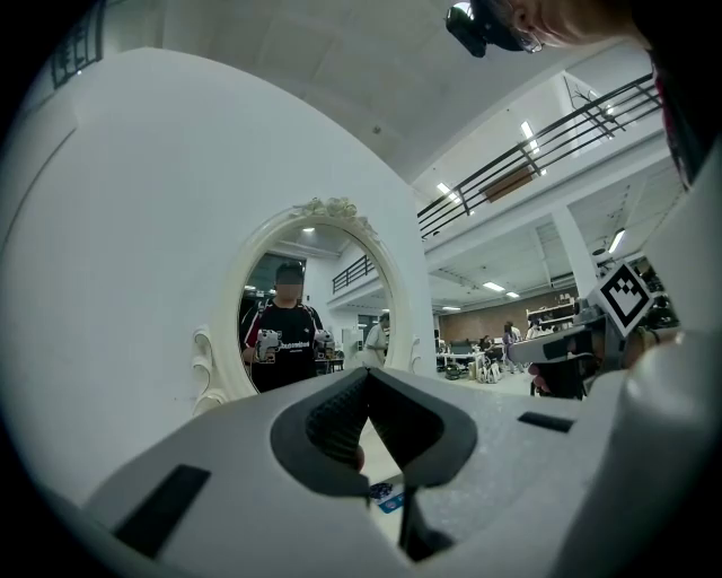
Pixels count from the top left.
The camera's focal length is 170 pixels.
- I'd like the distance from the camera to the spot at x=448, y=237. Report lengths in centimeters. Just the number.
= 256.9
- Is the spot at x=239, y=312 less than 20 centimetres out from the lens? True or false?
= false
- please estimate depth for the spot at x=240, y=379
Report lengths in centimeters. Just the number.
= 28.0
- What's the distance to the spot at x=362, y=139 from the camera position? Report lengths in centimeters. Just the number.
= 346.8
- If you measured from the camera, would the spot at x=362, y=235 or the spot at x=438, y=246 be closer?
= spot at x=362, y=235
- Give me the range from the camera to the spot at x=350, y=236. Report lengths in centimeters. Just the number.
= 54.8
